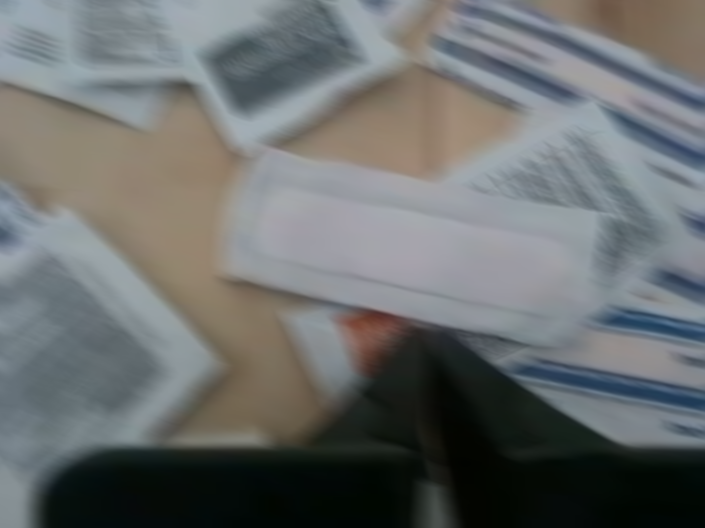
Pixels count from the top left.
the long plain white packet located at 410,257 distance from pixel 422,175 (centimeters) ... 2.4
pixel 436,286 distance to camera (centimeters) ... 11.6
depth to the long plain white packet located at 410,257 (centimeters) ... 11.8
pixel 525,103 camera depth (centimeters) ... 13.1
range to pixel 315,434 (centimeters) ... 6.2
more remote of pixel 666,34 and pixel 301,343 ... pixel 666,34
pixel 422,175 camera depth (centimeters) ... 12.6
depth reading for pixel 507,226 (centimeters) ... 11.9
